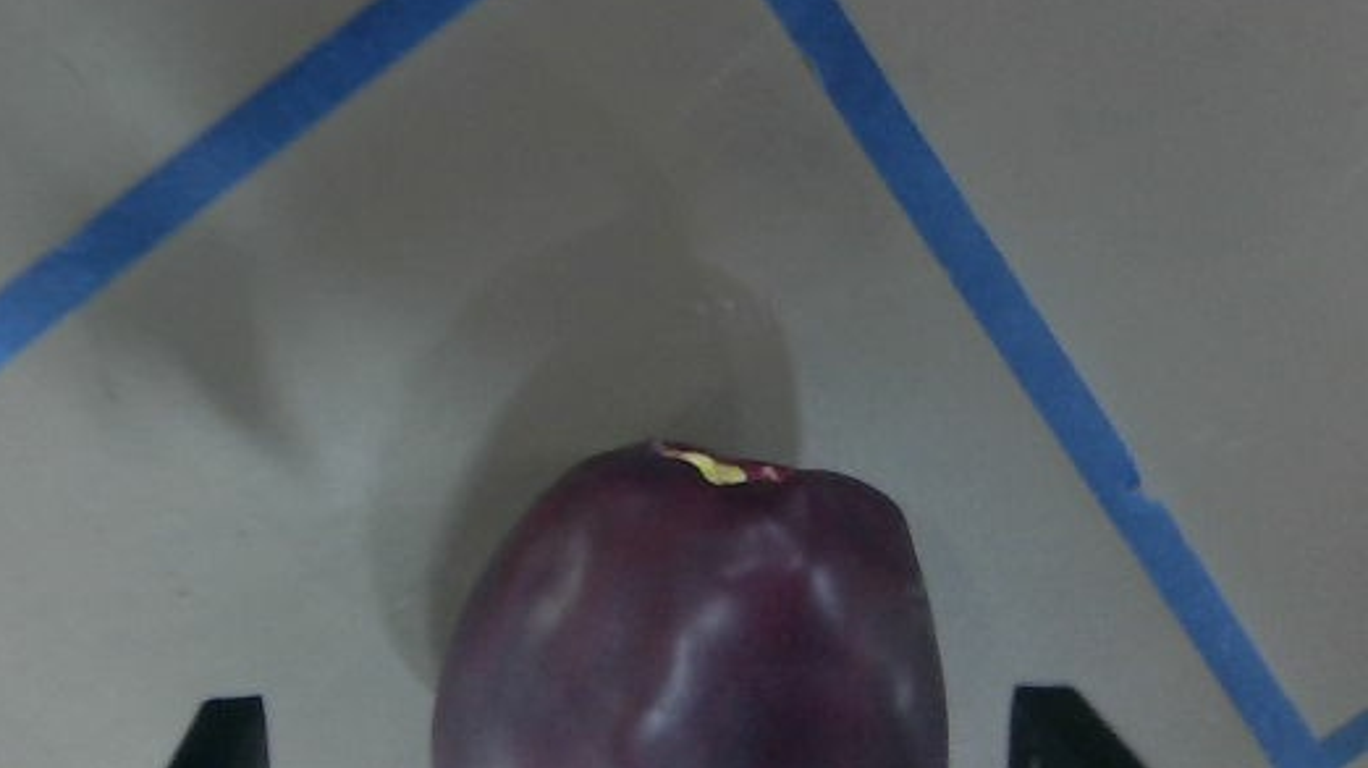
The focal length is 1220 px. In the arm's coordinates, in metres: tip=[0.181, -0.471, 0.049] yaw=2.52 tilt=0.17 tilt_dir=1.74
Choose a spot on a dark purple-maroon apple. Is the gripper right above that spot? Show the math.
Dark purple-maroon apple: at (690, 695)
Spot straight below the gripper: (624, 700)
Offset right in the picture ≈ 0.008 m
Offset up in the picture ≈ 0.001 m
Picture right, in the arm's axes = (cos(yaw), sin(yaw)) = (cos(2.52), sin(2.52)) = (-0.813, 0.582)
Picture up, in the arm's axes = (-sin(yaw), cos(yaw)) = (-0.582, -0.813)
Move = offset right × picture right + offset up × picture up = 0.008 × (-0.813, 0.582) + 0.001 × (-0.582, -0.813) = (-0.007, 0.004) m
New position = tip + move = (0.181, -0.471) + (-0.007, 0.004) = (0.174, -0.467) m
Length of the move = √((-0.007)² + 0.004²) = 0.008 m
Lined up (within 0.02 m)? 0.008 < 0.02, so yes
